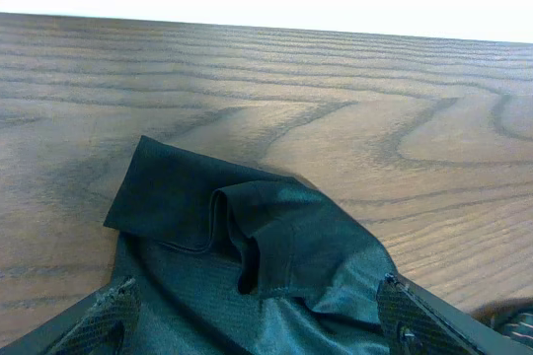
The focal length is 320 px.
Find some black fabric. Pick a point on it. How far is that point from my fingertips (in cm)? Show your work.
Where the fingertips would meet: pixel (256, 291), depth: about 9.5 cm
Black fabric: pixel (259, 267), depth: about 14.6 cm
Ahead = object depth - fingertip depth = 14.6 - 9.5 = 5.1 cm
Right of the fingertips: about 0.0 cm
Down from the fingertips: about 0.7 cm
Straight-line distance = sqrt(ahead^2 + right^2 + down^2) = sqrt(5.1^2 + 0.0^2 + 0.7^2) = 5.1 cm
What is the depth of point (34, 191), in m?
0.149
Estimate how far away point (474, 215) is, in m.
0.241
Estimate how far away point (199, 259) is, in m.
0.162
